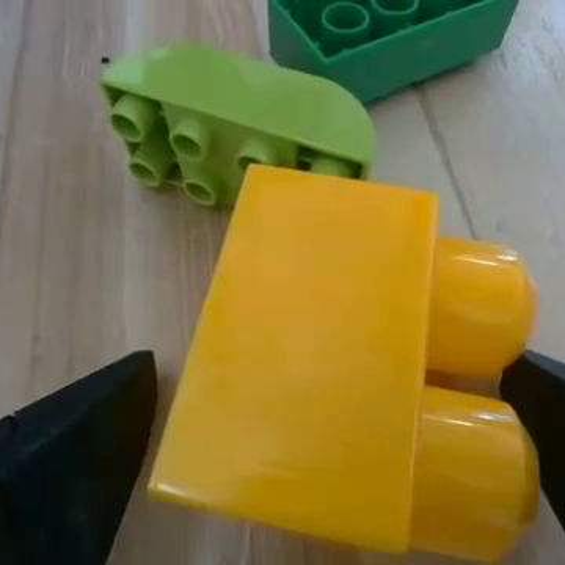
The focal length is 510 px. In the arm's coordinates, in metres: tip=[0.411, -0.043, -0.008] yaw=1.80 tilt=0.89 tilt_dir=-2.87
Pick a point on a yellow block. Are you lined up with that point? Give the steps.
Yellow block: at (327, 364)
Where the gripper would land if lowered straight down: (339, 376)
Error right in the image ≈ -0.003 m
Error up in the image ≈ -0.009 m (measured in the arm's xy plane; from this camera angle, the point appears above the landing spot)
Image right, in the arm's axes = (cos(yaw), sin(yaw)) = (cos(1.80), sin(1.80)) = (-0.227, 0.974)
Image up, in the arm's axes = (-sin(yaw), cos(yaw)) = (-0.974, -0.227)
Move = error right · image right + error up · image up = -0.003 · (-0.227, 0.974) + (-0.009) · (-0.974, -0.227) = (0.009, -0.001) m
New position = tip + move = (0.411, -0.043) + (0.009, -0.001) = (0.420, -0.044) m
Distance to move = √(0.009² + (-0.001)²) = 0.009 m
Lined up (within 0.02 m)? 0.009 < 0.02, so yes
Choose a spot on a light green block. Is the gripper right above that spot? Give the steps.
Light green block: at (237, 121)
Where the gripper would land if lowered straight down: (339, 376)
Error right in the image ≈ -0.020 m
Error up in the image ≈ 0.045 m
Image right, in the arm's axes = (cos(yaw), sin(yaw)) = (cos(1.80), sin(1.80)) = (-0.227, 0.974)
Image up, in the arm's axes = (-sin(yaw), cos(yaw)) = (-0.974, -0.227)
Move = error right · image right + error up · image up = -0.020 · (-0.227, 0.974) + 0.045 · (-0.974, -0.227) = (-0.039, -0.030) m
New position = tip + move = (0.411, -0.043) + (-0.039, -0.030) = (0.372, -0.073) m
Distance to move = √((-0.039)² + (-0.030)²) = 0.049 m
Lined up (within 0.02 m)? 0.049 ≥ 0.02, so no
